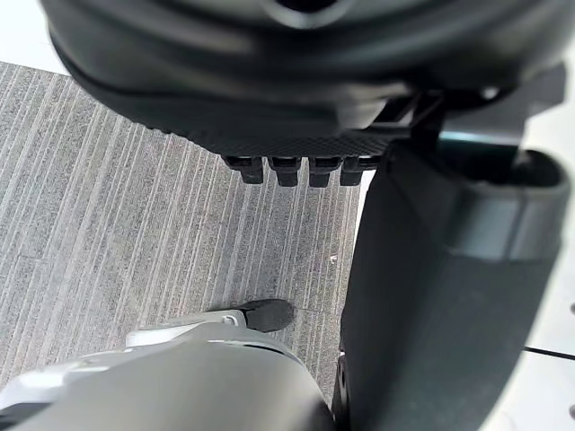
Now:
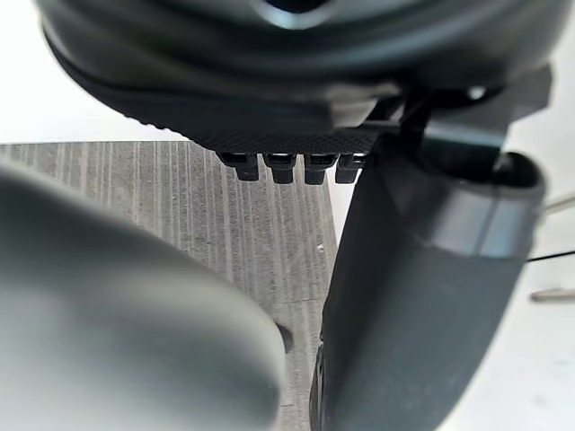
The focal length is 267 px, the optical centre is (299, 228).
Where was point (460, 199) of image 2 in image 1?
moved
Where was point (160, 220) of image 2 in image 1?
[180, 187]
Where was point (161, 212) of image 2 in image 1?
[183, 179]
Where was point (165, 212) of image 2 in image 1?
[187, 180]
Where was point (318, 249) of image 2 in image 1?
[330, 259]
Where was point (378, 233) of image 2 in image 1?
on the gripper
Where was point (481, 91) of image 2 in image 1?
moved
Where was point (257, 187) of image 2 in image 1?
hidden
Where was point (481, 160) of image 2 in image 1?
on the gripper
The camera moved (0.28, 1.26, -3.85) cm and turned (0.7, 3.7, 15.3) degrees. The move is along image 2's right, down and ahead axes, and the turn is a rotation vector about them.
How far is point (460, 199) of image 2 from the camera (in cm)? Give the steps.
Match in image 1: it moved, so can't triangulate
Depth ≈ 4.1 cm
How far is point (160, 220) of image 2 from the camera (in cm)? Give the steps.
Match in image 1: (180, 187)
Lens distortion: small
Corrected for the turn = (180, 187) rotated by (-0.7, -3.7, -15.3) degrees = (153, 225)
Parallax in x = 153 − 160 = -7 px, too small to triangulate
Depth ≈ 62.5 cm
